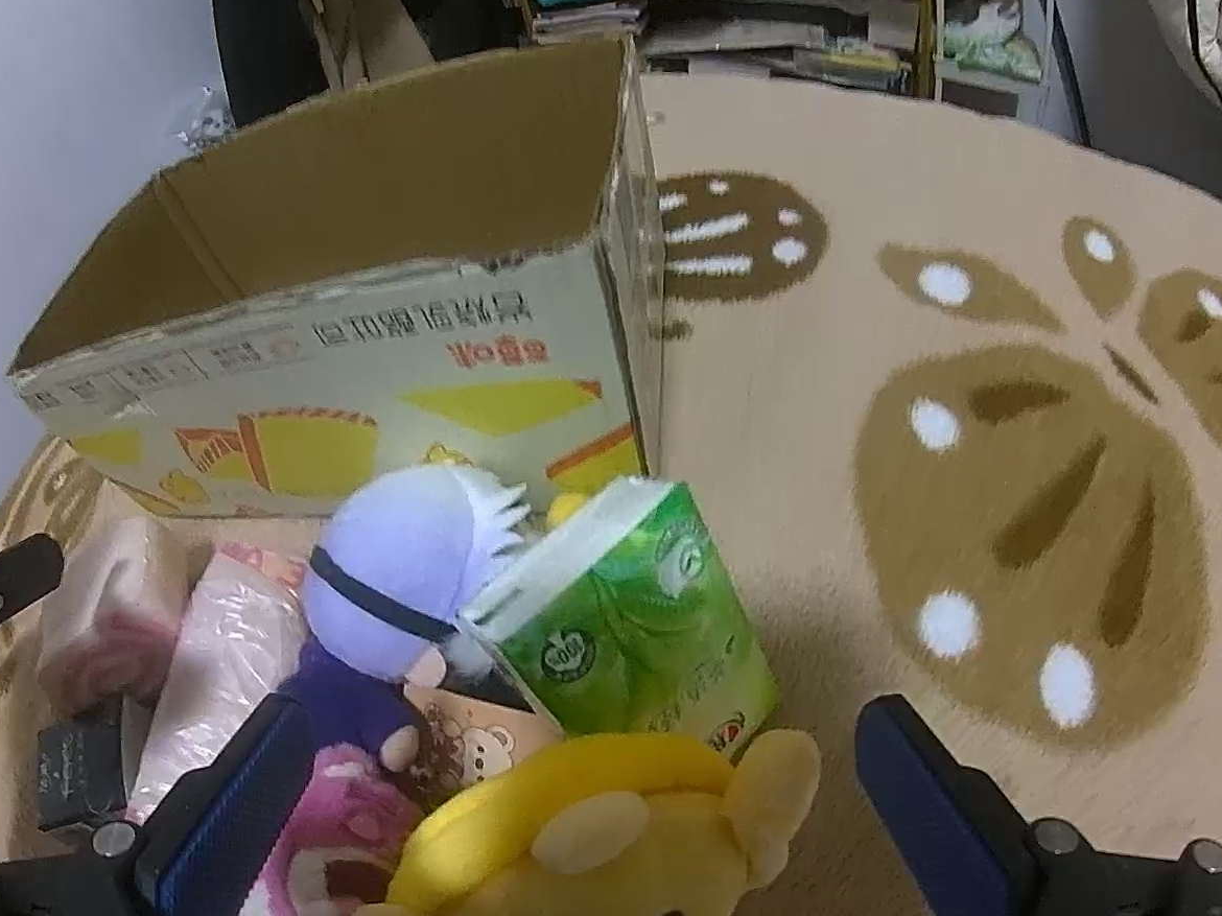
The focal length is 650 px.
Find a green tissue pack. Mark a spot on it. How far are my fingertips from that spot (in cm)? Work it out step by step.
Where the fingertips would meet: pixel (591, 692), depth ~ 12.9 cm
Green tissue pack: pixel (618, 625), depth ~ 13.1 cm
Ahead = object depth - fingertip depth = 13.1 - 12.9 = 0.2 cm
Right of the fingertips ~ 0.6 cm
Down from the fingertips ~ -1.4 cm
Straight-line distance = sqrt(ahead**2 + right**2 + down**2) = sqrt(0.2**2 + 0.6**2 + (-1.4)**2) = 1.5 cm
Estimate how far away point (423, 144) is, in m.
0.239
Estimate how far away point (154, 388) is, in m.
0.172
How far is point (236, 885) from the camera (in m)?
0.070
